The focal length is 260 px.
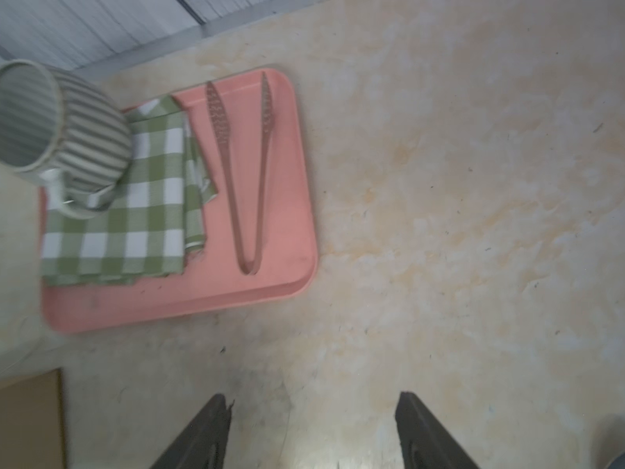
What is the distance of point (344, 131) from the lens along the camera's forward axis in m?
0.269

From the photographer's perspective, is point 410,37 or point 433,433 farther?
point 410,37

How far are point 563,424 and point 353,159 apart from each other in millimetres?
275

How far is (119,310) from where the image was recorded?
0.276 meters

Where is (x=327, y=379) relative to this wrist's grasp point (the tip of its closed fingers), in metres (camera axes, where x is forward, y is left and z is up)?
(0.143, -0.013, -0.069)

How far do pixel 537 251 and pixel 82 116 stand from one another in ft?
1.321

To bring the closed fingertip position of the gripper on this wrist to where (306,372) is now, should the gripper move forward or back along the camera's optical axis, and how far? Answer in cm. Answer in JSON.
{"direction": "forward", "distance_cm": 14.6}

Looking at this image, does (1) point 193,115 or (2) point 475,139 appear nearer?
(2) point 475,139

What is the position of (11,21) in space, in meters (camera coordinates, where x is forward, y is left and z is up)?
(0.302, 0.327, 0.216)

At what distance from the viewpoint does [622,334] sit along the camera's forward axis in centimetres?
20.8

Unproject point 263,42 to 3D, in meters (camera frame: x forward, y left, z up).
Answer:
(0.301, 0.054, 0.197)

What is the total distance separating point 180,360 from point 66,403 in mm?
141

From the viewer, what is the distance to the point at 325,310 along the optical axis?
245mm

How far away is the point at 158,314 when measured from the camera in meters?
0.261

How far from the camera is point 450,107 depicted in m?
0.257

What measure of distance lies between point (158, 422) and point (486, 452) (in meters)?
0.302

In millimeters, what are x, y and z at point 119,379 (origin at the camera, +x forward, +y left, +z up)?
(268, 201, -141)

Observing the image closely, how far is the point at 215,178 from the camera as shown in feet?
0.912

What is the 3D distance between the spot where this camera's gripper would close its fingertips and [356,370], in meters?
0.157

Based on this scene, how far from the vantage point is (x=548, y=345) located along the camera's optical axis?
21.4 cm

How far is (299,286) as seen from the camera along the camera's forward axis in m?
0.243

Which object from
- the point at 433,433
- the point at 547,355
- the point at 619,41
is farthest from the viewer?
the point at 619,41

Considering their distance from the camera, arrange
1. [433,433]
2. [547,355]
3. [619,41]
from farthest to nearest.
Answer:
[619,41]
[547,355]
[433,433]

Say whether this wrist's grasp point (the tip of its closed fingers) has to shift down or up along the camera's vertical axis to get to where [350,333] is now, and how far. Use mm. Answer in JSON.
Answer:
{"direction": "down", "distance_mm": 30}

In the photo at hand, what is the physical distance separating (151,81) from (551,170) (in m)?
0.425

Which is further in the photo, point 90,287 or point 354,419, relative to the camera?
point 90,287

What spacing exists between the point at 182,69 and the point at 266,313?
276 mm
